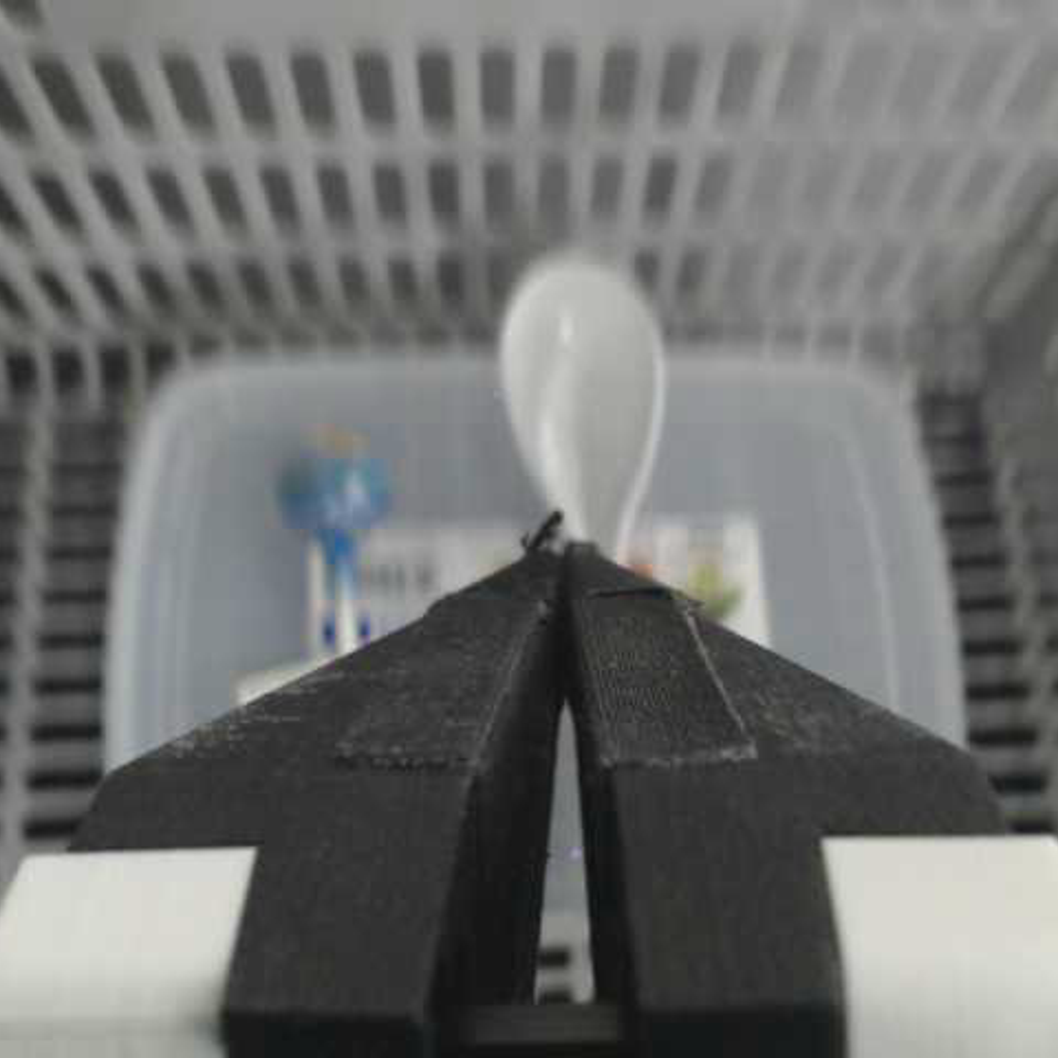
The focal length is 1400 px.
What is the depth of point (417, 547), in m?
0.36
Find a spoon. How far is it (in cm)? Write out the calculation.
Pixel: (580, 336)
Edge pixels: (508, 406), (664, 406)
Size in pixels = 664 - 508 = 156 px
True size ≈ 4.1 cm
Depth = focal length × true size / size in pixels = 1400 × 4.1 / 156 = 36.8 cm
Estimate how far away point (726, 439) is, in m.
0.38
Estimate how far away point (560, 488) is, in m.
0.36
